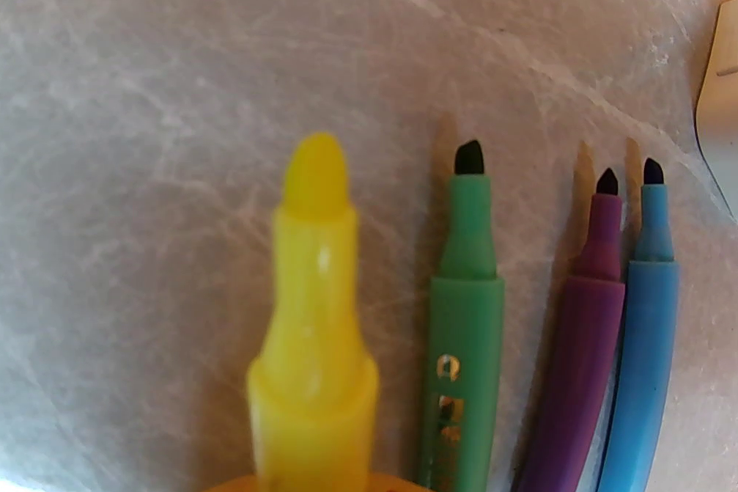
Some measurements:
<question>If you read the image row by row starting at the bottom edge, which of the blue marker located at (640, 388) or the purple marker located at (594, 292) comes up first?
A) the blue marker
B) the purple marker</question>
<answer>A)</answer>
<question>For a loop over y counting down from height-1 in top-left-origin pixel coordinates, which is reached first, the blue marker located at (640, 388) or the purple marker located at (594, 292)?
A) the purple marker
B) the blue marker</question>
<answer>B)</answer>
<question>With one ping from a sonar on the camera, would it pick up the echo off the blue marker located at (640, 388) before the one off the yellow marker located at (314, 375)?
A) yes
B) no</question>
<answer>B)</answer>
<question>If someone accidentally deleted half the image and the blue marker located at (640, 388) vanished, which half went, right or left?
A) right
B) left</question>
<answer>A)</answer>
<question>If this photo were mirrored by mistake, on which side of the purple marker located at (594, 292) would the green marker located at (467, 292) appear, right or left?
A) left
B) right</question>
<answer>B)</answer>
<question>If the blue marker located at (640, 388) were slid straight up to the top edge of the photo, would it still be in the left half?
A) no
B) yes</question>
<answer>A)</answer>
